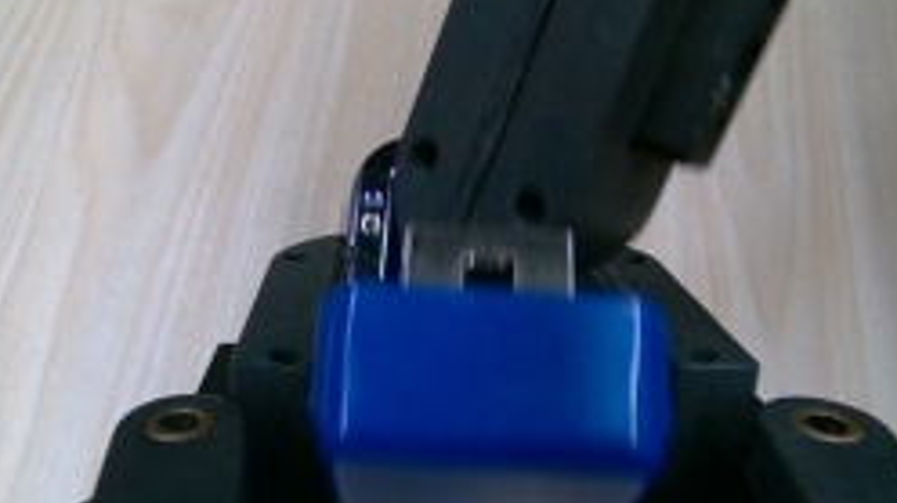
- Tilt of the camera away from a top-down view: 32°
